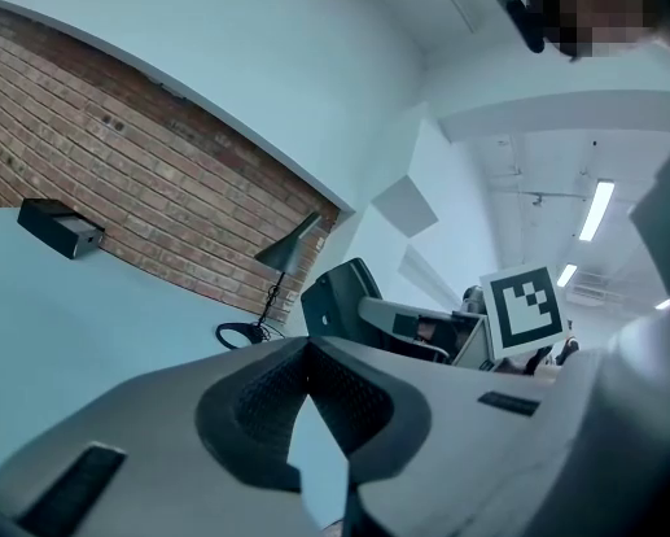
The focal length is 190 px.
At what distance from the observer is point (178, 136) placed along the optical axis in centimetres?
48.0

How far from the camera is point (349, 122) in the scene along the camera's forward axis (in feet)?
2.525

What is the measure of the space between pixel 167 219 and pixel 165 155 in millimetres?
249

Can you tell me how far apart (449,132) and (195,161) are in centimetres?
133.9

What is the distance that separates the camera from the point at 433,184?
91.3 centimetres

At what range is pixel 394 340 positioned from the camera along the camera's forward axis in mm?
216

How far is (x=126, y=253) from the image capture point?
1.566 feet

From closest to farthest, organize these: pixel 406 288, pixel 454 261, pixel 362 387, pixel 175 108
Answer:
1. pixel 362 387
2. pixel 175 108
3. pixel 406 288
4. pixel 454 261

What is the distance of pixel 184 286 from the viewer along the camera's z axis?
2.113ft

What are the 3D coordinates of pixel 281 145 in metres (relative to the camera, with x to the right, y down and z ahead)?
(-0.190, -0.455, 0.618)

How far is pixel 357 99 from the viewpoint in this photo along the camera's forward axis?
2.499 feet

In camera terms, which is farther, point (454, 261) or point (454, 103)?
point (454, 261)

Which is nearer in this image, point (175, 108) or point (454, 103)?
point (175, 108)

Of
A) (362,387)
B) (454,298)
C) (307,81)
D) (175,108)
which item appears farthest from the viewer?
(454,298)

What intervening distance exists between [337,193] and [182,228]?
66.4 centimetres

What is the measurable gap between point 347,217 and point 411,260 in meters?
0.772

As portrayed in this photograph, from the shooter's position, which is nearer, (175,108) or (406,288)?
(175,108)

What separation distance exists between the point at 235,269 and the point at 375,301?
717 mm

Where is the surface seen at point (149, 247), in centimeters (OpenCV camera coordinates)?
(-67.9, -5.7, 52.9)

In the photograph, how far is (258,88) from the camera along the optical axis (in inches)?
19.54

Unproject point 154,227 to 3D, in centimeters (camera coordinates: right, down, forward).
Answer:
(-65.6, -13.1, 52.5)

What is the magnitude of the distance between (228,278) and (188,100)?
0.757m

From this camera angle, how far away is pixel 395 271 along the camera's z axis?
1103mm
